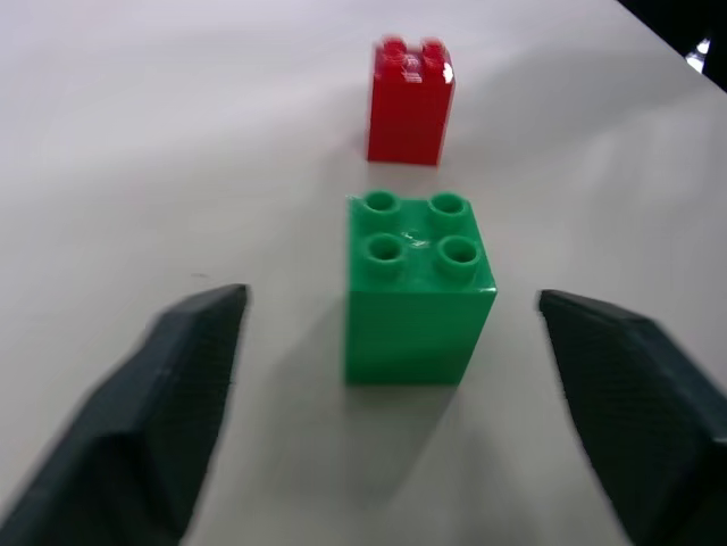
Is the gap between the camera and the point at column 466, row 344 smaller than 0.06 m? Return a boolean.
false

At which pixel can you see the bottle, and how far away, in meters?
I don't see a bottle.

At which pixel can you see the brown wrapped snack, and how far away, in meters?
I can't tell, because I don't see any brown wrapped snack.

Tell me how far into the scene the red cube sits, measured from the camera. (Unit: meters) Tell me briefly.
Somewhere near 0.183 m.

Find the green cube. Give the pixel, then the depth in meters.
column 417, row 289, 0.098 m

